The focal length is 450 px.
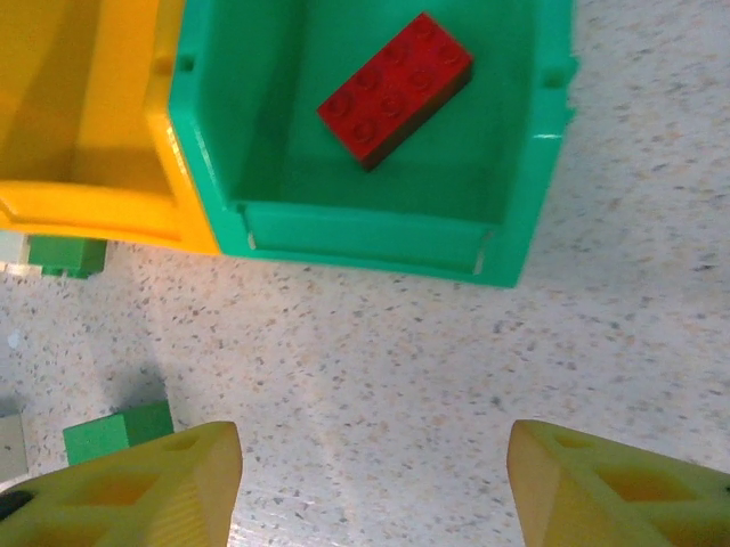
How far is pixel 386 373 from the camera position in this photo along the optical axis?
203 millimetres

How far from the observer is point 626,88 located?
194 mm

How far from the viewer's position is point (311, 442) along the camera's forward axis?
20.7cm

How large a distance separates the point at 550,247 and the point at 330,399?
120 mm

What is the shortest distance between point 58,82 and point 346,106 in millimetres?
156

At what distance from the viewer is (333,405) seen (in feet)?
0.676

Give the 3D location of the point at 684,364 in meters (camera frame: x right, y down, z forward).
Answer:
(0.130, 0.035, 0.181)

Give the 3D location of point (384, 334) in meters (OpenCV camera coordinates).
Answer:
(0.008, 0.026, 0.205)

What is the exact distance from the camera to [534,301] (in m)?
0.194

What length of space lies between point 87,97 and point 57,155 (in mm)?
37

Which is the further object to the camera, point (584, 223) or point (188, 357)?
point (188, 357)

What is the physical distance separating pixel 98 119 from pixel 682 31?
0.285 m

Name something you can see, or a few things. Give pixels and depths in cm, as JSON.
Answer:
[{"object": "red lego", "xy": [395, 88], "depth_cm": 18.8}, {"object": "green lego", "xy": [114, 433], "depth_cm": 19.1}]

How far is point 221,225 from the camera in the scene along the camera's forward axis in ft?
0.581

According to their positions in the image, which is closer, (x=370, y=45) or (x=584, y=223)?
(x=584, y=223)

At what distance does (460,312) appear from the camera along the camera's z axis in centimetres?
19.9

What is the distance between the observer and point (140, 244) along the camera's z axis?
23.2 centimetres
